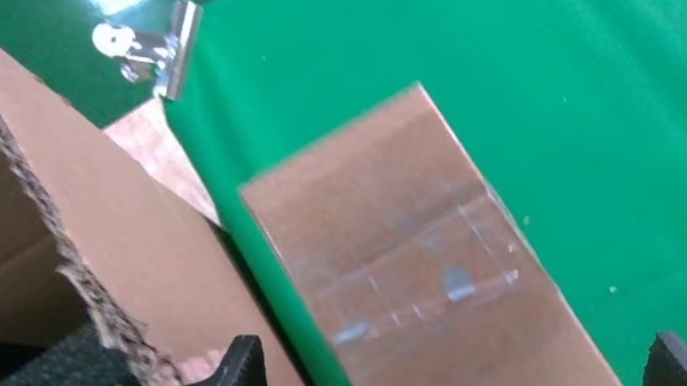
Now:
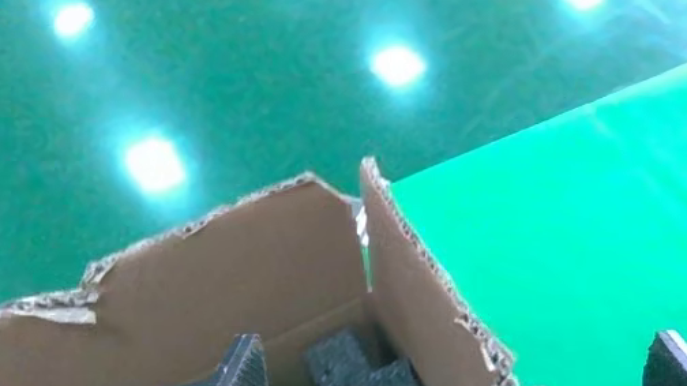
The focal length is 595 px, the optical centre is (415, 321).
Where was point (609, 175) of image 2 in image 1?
out of view
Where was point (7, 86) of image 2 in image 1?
out of view
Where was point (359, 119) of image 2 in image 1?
out of view
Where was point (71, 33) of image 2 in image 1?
out of view
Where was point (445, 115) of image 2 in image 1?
out of view
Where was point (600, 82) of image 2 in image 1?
out of view
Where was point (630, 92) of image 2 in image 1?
out of view
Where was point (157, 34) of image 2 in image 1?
out of view
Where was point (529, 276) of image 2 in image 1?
hidden
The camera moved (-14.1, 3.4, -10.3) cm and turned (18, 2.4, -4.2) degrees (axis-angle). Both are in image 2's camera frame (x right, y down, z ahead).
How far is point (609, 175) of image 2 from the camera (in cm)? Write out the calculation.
Same point in image 1: out of view, so can't triangulate
Depth by eye ≈ 55.3 cm
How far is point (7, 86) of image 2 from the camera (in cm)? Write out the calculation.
Same point in image 1: out of view, so can't triangulate
Depth by eye ≈ 60.0 cm
